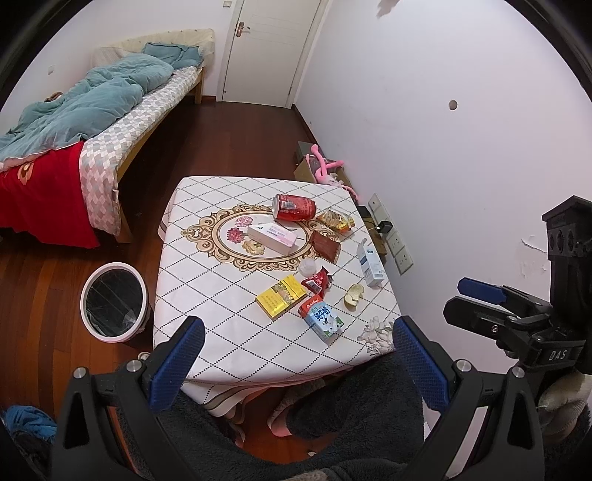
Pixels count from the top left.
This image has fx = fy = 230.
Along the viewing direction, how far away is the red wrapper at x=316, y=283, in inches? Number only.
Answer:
19.2
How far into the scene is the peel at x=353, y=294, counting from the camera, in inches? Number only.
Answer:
20.4
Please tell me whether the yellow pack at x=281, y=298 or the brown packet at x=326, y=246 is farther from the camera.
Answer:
brown packet
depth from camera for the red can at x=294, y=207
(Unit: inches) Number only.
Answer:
22.5
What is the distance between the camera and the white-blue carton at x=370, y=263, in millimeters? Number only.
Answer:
557
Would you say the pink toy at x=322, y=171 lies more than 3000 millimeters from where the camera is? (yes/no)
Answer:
No
